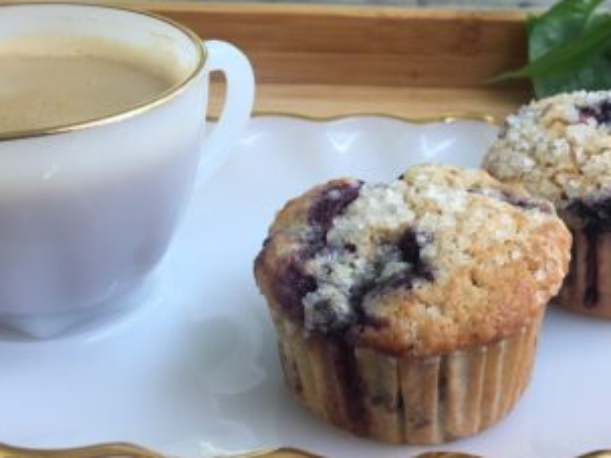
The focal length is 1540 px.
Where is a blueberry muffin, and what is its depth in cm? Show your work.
Position in the image: (412, 299)
Endpoints: (279, 335), (569, 255)
Span in pixels = √((569 - 279)² + (335 - 255)²) = 301 px
Real span ≈ 7.0 cm
Distance from the camera = focal length × real span / span in pixels = 1540 × 7.0 / 301 = 35.8 cm
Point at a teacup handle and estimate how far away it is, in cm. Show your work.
Position in the image: (230, 101)
Endpoints: (212, 170), (234, 47)
Span in pixels = √((234 - 212)² + (170 - 47)²) = 125 px
Real span ≈ 3.4 cm
Distance from the camera = focal length × real span / span in pixels = 1540 × 3.4 / 125 = 41.9 cm
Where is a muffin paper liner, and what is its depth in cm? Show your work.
Position in the image: (406, 384)
Endpoints: (287, 380), (525, 388)
Span in pixels = √((525 - 287)² + (388 - 380)²) = 238 px
Real span ≈ 5.5 cm
Distance from the camera = focal length × real span / span in pixels = 1540 × 5.5 / 238 = 35.6 cm
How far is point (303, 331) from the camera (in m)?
0.352
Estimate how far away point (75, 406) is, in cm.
36.5
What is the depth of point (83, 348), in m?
0.384
